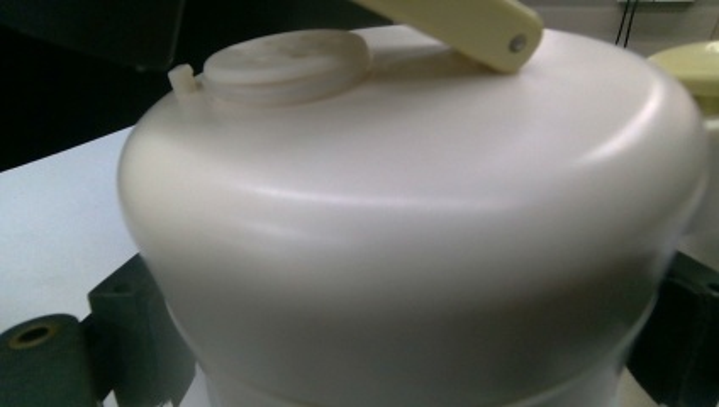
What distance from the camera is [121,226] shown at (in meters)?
0.235

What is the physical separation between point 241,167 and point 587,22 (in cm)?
139.5

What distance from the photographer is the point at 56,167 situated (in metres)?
0.323

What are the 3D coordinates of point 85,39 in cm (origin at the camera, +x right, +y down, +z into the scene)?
(-3.7, -2.2, 4.9)

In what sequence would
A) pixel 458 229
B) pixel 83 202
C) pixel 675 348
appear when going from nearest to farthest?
pixel 458 229
pixel 675 348
pixel 83 202

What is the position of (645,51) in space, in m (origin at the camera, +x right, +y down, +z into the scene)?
(0.841, -0.444, 1.074)

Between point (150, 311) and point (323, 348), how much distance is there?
38mm

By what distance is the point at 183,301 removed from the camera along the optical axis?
5.7 centimetres

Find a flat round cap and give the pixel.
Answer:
(284, 56)

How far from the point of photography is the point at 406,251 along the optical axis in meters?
0.044

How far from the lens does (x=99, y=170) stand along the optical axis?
0.308 metres

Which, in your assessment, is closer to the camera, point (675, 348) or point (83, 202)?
point (675, 348)

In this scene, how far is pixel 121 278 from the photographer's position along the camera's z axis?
7.1 cm

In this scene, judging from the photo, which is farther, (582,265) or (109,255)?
(109,255)

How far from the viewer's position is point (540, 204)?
1.81 inches

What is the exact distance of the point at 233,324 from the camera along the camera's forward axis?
5.3cm

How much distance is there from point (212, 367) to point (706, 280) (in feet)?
0.287
